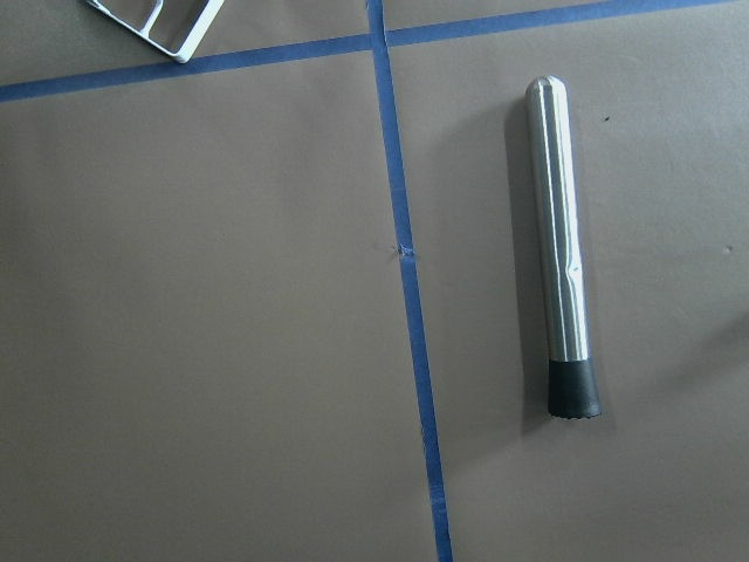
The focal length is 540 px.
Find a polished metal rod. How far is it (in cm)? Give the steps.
Position in the image: (574, 392)
Edge pixels: (550, 76), (575, 417)
Apparent size = sqrt((575 - 550)^2 + (417 - 76)^2) = 342 px
Real size ≈ 20.7 cm
Depth = focal length * real size / apparent size = 540 * 20.7 / 342 = 32.7 cm
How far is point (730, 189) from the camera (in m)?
0.346
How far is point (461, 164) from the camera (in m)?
0.346
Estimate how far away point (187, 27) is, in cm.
33.7
